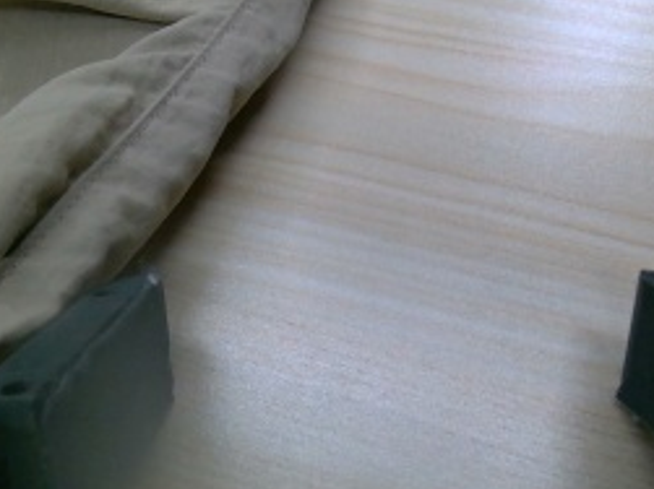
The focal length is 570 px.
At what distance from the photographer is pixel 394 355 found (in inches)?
5.14

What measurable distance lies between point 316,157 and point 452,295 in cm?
5.4

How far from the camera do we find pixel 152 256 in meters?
0.142

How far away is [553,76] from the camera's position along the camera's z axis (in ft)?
0.559

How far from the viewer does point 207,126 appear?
0.475 feet

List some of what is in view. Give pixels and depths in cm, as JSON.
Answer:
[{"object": "shorts", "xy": [149, 139], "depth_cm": 12.9}]

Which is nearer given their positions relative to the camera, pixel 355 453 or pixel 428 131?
pixel 355 453

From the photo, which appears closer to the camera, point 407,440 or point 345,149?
point 407,440

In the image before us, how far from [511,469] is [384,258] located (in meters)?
0.057

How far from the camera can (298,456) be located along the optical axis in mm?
121

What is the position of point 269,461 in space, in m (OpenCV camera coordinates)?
(-0.012, 0.047, 0.120)

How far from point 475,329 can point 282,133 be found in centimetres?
7.7

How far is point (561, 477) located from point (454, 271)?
0.052 metres

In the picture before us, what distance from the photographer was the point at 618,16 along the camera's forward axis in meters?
0.182

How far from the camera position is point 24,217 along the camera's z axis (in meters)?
0.126

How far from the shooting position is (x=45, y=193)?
123 mm

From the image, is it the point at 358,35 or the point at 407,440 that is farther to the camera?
the point at 358,35

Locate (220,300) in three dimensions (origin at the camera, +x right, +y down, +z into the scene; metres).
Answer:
(-0.026, 0.014, 0.139)
